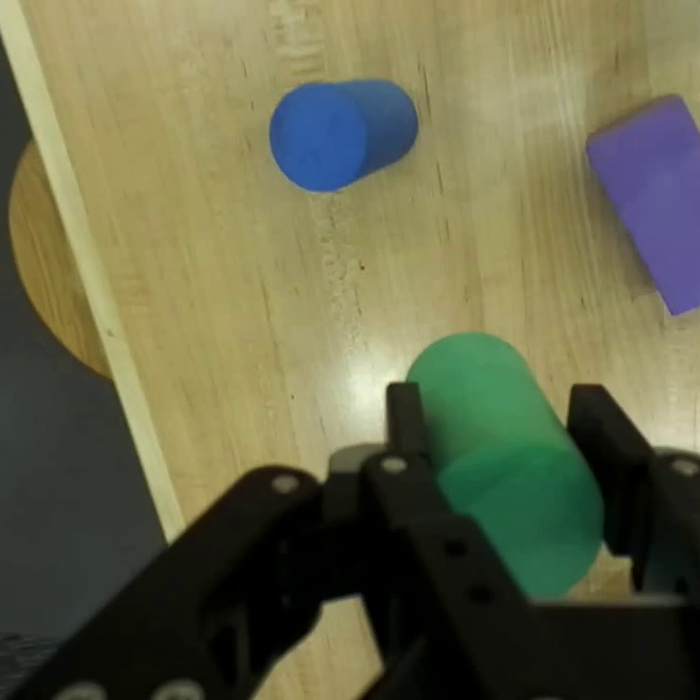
> From the purple block seen at (651, 158), how far is the blue cylinder seen at (344, 122)? In millimetres, please.
roughly 115 mm
> How wide is the blue cylinder seen at (344, 122) where the fingers would close on it? In millimetres, please.
roughly 35 mm
> Ranking the smooth green cylinder seen at (517, 482) and the purple block seen at (651, 158) by distance from the camera, which comes out farther?
the purple block
